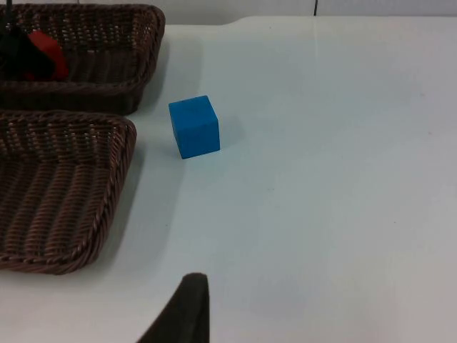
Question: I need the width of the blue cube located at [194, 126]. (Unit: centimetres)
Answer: 5.2 cm.

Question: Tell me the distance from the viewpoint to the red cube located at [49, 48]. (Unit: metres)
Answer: 0.564 m.

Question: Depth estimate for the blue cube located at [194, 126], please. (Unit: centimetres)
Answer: 49.1 cm.

